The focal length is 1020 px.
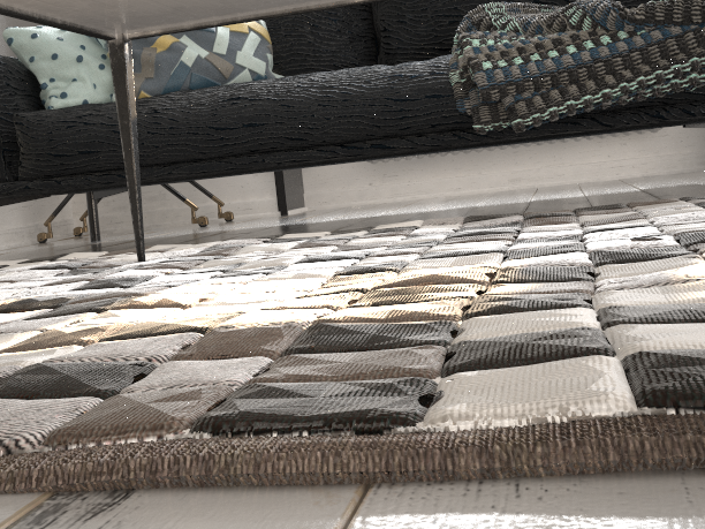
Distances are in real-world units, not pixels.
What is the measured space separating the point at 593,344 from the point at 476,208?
2471 millimetres

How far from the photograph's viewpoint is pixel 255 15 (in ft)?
6.12

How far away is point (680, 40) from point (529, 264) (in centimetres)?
129

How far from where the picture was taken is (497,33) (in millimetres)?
2466

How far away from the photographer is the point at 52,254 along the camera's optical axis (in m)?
2.96

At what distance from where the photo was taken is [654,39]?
87.4 inches

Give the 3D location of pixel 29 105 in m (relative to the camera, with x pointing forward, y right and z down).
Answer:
(2.77, -0.90, -0.44)

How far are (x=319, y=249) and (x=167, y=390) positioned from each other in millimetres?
1144

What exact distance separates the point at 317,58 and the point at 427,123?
28.8 inches

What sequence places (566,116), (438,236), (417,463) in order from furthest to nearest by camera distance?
(566,116), (438,236), (417,463)

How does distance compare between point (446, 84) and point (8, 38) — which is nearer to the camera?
point (446, 84)

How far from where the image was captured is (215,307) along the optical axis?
1.05 m

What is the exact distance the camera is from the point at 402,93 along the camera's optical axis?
2366 mm

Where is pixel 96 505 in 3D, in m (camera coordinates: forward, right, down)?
(0.48, -0.12, 0.11)

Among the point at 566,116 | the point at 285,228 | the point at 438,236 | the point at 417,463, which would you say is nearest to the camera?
the point at 417,463

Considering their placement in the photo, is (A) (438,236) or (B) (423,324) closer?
(B) (423,324)

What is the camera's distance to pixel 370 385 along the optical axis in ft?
1.90

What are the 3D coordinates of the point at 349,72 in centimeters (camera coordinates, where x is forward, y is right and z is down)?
(252, -1, -48)

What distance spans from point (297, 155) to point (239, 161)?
0.15 metres

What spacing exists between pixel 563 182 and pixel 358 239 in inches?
99.4

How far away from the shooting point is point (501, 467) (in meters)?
0.46

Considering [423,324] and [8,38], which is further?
[8,38]

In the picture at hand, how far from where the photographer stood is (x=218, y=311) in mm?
983
